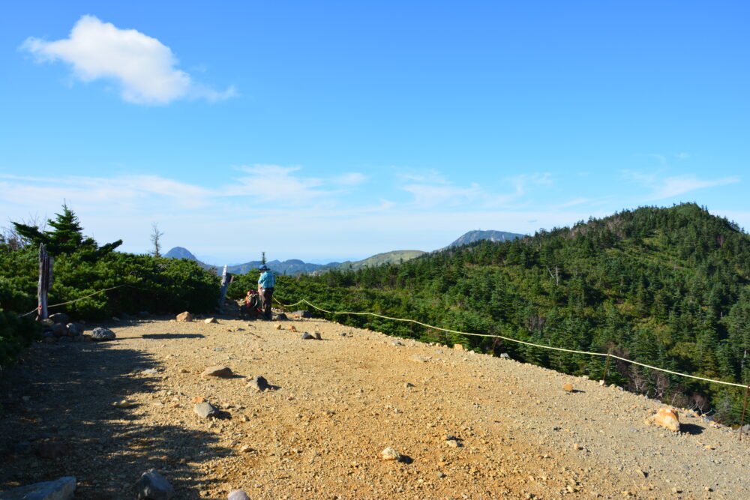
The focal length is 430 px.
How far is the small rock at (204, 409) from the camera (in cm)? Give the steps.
Edge pixels: (193, 410), (218, 410)
Physical size ≈ 33.6 cm
Size in the image = 218 − 193 = 25 px
Depth = focal length × physical size / size in the image = 430 × 33.6 / 25 = 577.9 cm
